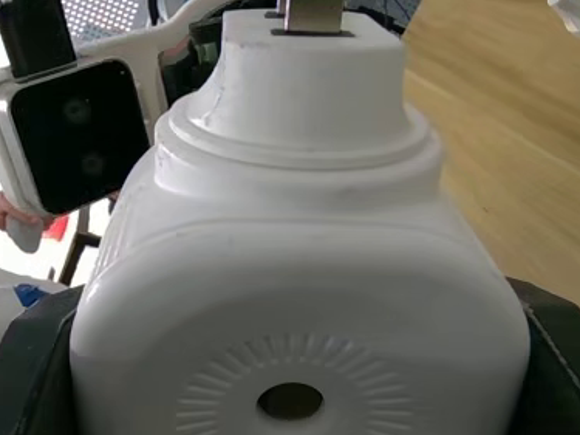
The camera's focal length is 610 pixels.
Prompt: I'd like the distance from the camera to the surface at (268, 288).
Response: ~66mm.

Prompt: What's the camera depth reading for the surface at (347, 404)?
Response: ~76mm.

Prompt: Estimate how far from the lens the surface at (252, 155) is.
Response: ~70mm.

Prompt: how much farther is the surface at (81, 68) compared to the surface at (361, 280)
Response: ~119mm.

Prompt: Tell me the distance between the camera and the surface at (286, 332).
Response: ~70mm.

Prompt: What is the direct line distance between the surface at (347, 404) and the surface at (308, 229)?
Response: ~24mm.

